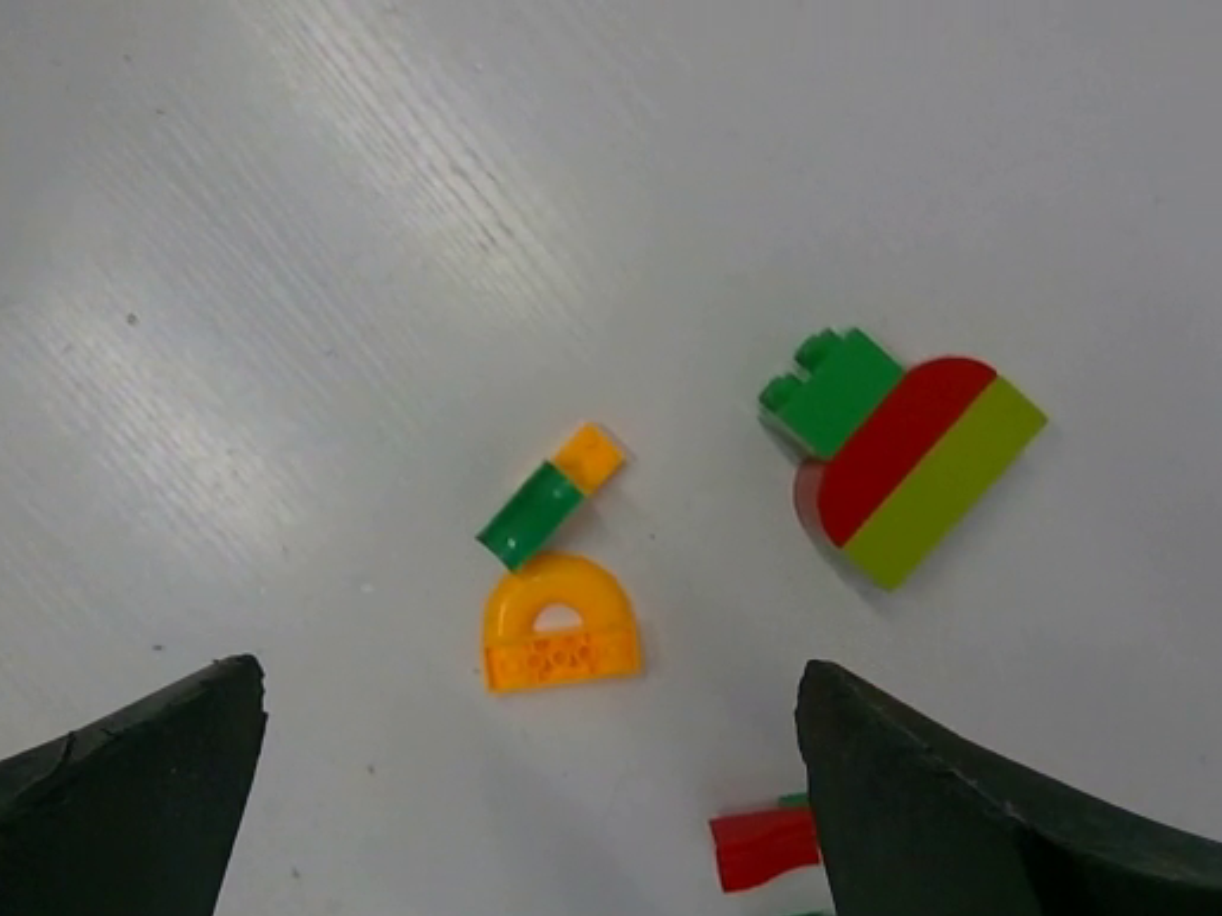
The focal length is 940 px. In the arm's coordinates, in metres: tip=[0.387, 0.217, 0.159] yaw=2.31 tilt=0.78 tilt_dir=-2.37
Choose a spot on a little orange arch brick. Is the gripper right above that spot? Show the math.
Little orange arch brick: at (558, 637)
Going straight down, the gripper lands at: (560, 583)
Gap right in the image ≈ -0.001 m
Gap up in the image ≈ -0.016 m
Image right, in the arm's axes = (cos(yaw), sin(yaw)) = (cos(2.31), sin(2.31)) = (-0.674, 0.739)
Image up, in the arm's axes = (-sin(yaw), cos(yaw)) = (-0.739, -0.674)
Move = gap right × image right + gap up × image up = -0.001 × (-0.674, 0.739) + (-0.016) × (-0.739, -0.674) = (0.012, 0.010) m
New position = tip + move = (0.387, 0.217) + (0.012, 0.010) = (0.399, 0.227) m
Length of the move = √(0.012² + 0.010²) = 0.016 m
Lined up (within 0.02 m)? 0.016 < 0.02, so yes
